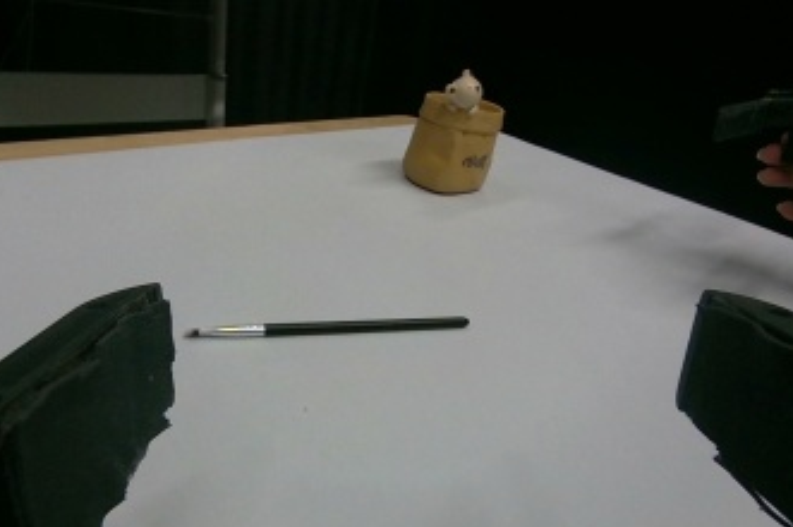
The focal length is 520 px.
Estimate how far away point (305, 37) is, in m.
2.175
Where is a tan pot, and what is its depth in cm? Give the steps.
Pixel: (449, 149)
Edge pixels: (438, 193), (461, 110)
Span in the image = √((461 − 438)² + (193 − 110)²) = 86 px
True span ≈ 7.4 cm
Distance from the camera = focal length × true span ÷ span in the image = 520 × 7.4 ÷ 86 = 44.7 cm
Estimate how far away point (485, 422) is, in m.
0.232
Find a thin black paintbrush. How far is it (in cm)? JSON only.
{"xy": [331, 326], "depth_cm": 26.8}
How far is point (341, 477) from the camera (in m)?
0.192
